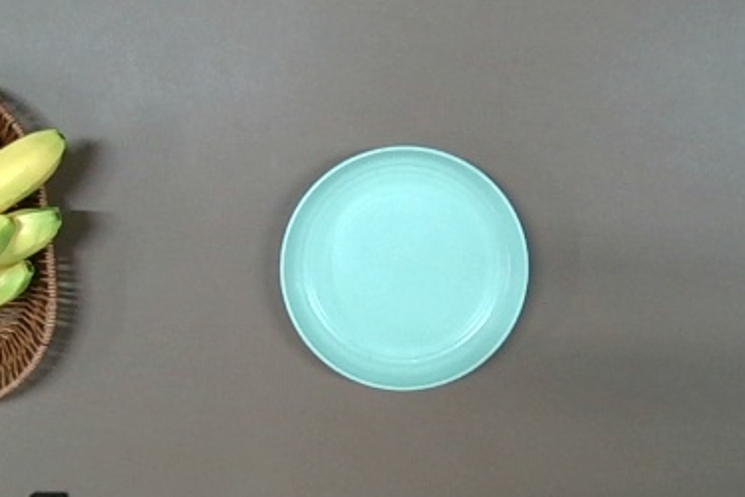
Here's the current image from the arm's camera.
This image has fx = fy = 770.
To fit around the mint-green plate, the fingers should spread 0.199 meters.
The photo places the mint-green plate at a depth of 0.637 meters.
